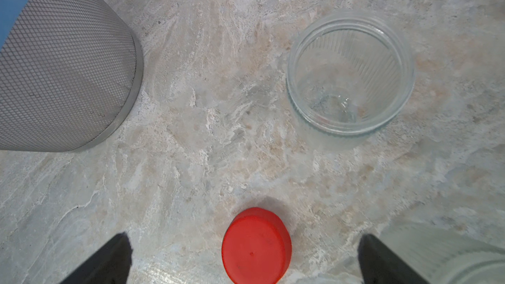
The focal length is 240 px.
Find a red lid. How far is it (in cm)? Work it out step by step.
Position in the image: (256, 242)
Opposite edges: (225, 233), (287, 267)
Apparent size = √((287 − 225)² + (267 − 233)²) = 71 px
Real size ≈ 6.7 cm
Distance from the camera = focal length × real size / apparent size = 240 × 6.7 / 71 = 22.6 cm
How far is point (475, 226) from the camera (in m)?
0.22
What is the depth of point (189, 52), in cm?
34.6
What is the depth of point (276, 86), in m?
0.30
